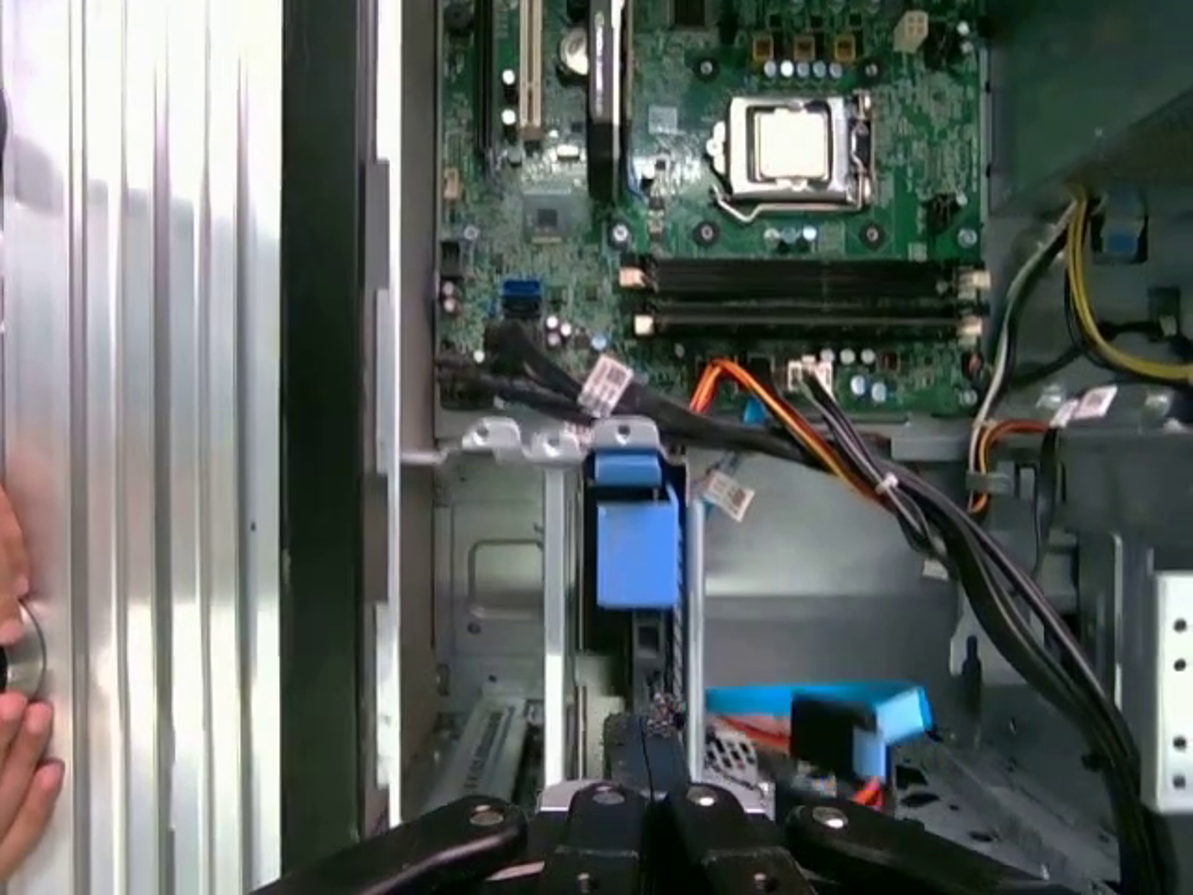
**teleop here, will the small blue latch located at (640,536) fit between the pads at 10 millimeters open?**
No.

